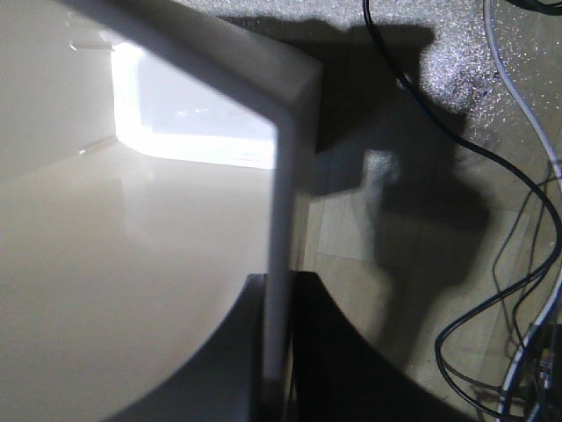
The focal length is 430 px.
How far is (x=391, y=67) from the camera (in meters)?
0.517

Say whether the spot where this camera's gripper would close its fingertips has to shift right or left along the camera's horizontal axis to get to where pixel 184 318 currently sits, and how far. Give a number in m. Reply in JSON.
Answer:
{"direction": "left", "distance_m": 0.058}

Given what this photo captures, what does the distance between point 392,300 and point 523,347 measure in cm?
18.1

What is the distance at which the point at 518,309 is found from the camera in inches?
22.98

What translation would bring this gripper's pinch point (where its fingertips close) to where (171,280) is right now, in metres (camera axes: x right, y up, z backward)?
(-0.073, -0.025, -0.166)

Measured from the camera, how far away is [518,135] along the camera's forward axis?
20.51 inches

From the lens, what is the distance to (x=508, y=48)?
49.3 centimetres

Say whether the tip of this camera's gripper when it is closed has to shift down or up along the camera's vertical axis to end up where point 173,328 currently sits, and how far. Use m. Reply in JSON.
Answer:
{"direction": "down", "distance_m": 0.046}

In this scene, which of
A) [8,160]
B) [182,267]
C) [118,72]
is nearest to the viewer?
[182,267]

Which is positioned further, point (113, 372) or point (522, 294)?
point (522, 294)

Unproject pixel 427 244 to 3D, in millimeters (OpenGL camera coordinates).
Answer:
(190, -63, -575)

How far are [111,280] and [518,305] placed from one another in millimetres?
525

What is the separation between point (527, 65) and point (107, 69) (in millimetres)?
490

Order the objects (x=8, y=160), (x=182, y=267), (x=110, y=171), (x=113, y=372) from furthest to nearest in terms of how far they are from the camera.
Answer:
(x=110, y=171), (x=8, y=160), (x=182, y=267), (x=113, y=372)

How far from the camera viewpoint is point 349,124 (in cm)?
54.2

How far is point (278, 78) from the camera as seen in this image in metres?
0.117

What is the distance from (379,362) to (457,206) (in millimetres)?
508

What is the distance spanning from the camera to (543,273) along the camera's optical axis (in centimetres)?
56.2

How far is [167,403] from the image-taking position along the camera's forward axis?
0.063 m

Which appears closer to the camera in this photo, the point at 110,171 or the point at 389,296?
the point at 110,171

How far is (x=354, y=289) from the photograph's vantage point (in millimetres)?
611

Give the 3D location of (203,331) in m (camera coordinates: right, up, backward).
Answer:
(-0.047, -0.080, -0.259)

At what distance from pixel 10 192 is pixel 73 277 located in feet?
0.495

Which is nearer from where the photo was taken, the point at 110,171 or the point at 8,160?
the point at 8,160

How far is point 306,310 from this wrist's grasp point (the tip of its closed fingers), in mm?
27

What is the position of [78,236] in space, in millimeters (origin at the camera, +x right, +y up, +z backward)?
(-154, -30, -332)

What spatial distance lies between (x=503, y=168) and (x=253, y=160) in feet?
1.007
